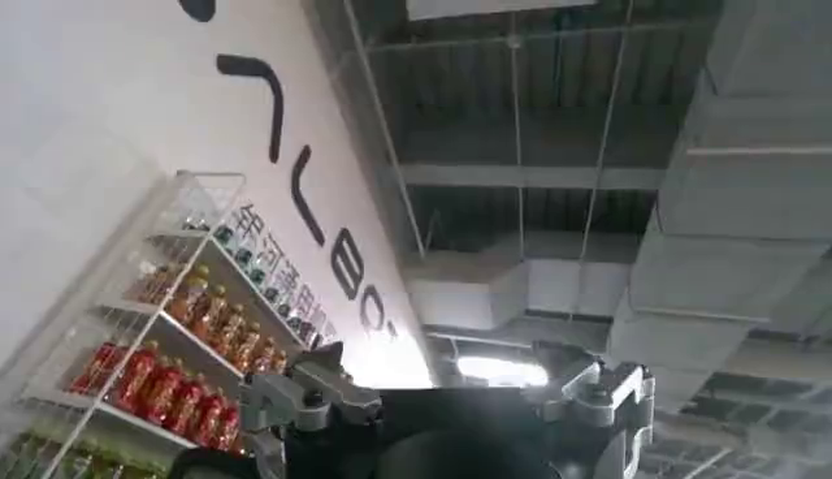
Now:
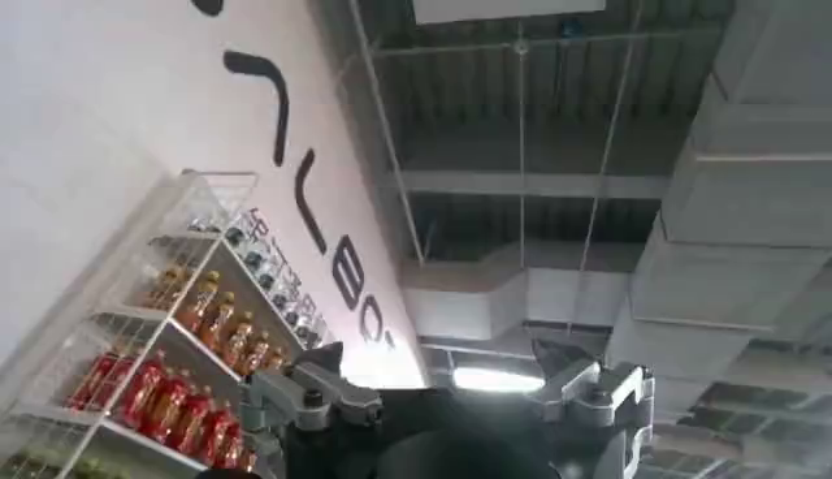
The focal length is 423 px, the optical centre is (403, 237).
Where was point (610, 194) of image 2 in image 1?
[608, 185]
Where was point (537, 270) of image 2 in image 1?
[537, 260]
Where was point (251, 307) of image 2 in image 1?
[242, 300]
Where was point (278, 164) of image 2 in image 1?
[274, 161]
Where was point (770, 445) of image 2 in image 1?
[775, 436]
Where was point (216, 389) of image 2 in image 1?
[209, 377]
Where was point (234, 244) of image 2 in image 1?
[223, 241]
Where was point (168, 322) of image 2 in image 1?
[159, 314]
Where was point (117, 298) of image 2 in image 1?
[115, 292]
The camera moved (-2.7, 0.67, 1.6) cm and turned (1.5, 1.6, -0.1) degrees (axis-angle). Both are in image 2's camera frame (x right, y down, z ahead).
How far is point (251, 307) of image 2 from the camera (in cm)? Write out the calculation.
Same point in image 1: (242, 300)
Lens distortion: small
Corrected for the turn = (242, 300) rotated by (-1.5, -1.6, 0.1) degrees = (227, 312)
Parallax in x = 227 − 251 = -24 px
Pixels from centre = 227 − 403 = -176 px
Depth = (focal length × move right − pixels from centre × move ahead) / parallax = (423 × (-2.7) − (-176) × 1.6) / (-24) = (-1142.1 − (-281.6)) / (-24) = -860.5 / (-24) = 35.9 cm
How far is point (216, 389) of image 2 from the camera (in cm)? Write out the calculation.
Same point in image 1: (209, 377)
Lens distortion: small
Corrected for the turn = (209, 377) rotated by (-1.5, -1.6, 0.1) degrees = (192, 391)
Parallax in x = 192 − 216 = -24 px
Pixels from centre = 192 − 403 = -211 px
Depth = (focal length × move right − pixels from centre × move ahead) / parallax = (423 × (-2.7) − (-211) × 1.6) / (-24) = (-1142.1 − (-337.6)) / (-24) = -804.5 / (-24) = 33.5 cm
